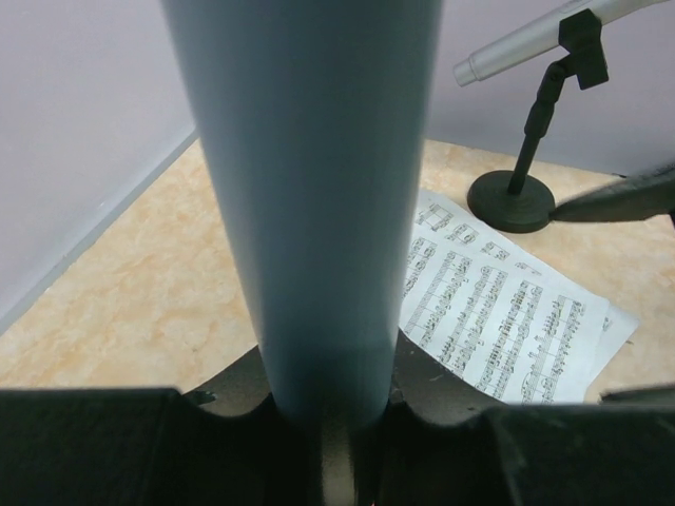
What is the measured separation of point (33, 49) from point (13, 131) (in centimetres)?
8.9

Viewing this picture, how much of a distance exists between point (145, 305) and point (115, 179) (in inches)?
8.75

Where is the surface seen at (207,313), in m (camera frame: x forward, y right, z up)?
(0.492, -0.141, -0.065)

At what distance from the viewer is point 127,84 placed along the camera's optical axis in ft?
1.99

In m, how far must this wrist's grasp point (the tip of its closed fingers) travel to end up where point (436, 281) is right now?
0.38

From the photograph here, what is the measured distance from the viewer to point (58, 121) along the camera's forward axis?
0.52 m

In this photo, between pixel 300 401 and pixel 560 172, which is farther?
pixel 560 172

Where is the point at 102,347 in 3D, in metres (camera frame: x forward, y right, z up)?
(0.466, -0.241, -0.097)

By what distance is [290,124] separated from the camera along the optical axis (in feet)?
0.14

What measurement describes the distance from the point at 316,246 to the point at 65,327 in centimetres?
52.4

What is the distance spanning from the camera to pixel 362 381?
7.1 centimetres

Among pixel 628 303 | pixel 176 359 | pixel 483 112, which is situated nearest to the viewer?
pixel 176 359

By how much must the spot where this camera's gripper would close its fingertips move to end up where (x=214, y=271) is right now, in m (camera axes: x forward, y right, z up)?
(0.382, -0.143, -0.002)

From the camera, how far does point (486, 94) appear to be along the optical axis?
2.254 feet

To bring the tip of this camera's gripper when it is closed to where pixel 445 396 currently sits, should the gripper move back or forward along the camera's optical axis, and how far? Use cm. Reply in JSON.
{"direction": "back", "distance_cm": 7.5}

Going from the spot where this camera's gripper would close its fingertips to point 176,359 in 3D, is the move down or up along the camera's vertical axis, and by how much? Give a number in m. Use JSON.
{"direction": "down", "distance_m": 0.088}

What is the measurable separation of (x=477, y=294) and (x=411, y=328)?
0.09 meters

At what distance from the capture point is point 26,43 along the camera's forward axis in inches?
18.43

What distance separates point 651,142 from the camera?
65.3cm

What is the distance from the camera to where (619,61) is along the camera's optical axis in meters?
0.59

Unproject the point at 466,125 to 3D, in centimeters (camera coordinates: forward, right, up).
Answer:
(73.6, 20.9, 20.6)

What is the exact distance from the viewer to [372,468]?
0.09m

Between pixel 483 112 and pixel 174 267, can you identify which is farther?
pixel 483 112

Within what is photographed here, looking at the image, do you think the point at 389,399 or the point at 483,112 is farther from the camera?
the point at 483,112

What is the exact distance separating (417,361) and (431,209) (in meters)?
0.51

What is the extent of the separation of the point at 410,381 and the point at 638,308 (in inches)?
20.04

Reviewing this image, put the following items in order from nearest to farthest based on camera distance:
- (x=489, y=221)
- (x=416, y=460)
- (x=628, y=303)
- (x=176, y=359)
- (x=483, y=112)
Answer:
(x=416, y=460) < (x=176, y=359) < (x=628, y=303) < (x=489, y=221) < (x=483, y=112)
